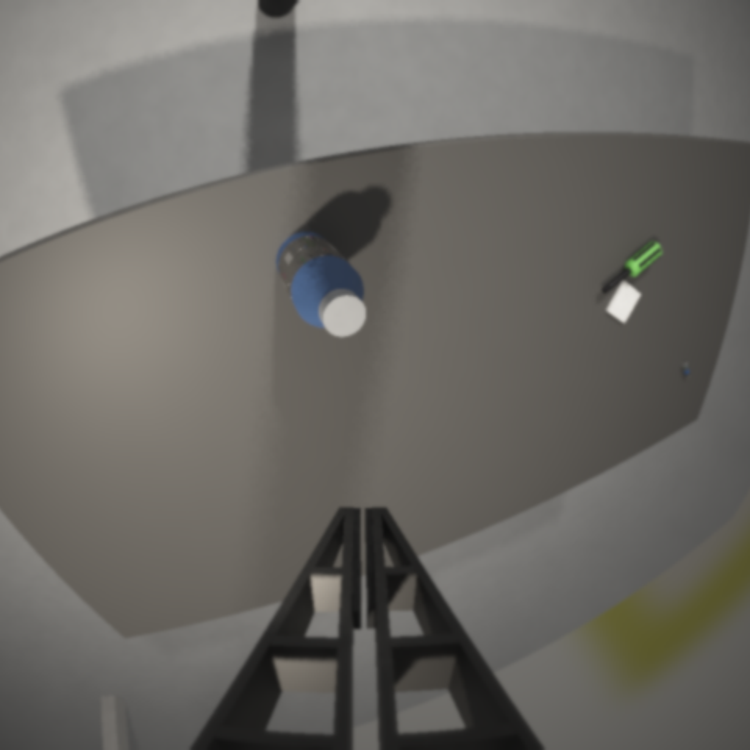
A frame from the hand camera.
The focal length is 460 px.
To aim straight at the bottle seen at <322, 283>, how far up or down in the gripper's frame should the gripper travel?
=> Up 20 millimetres.
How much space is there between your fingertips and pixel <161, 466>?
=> 438 millimetres.
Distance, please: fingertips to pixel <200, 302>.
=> 344 millimetres.
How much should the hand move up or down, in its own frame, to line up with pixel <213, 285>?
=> Up 8 millimetres.
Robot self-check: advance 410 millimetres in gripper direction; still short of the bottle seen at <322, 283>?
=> No.
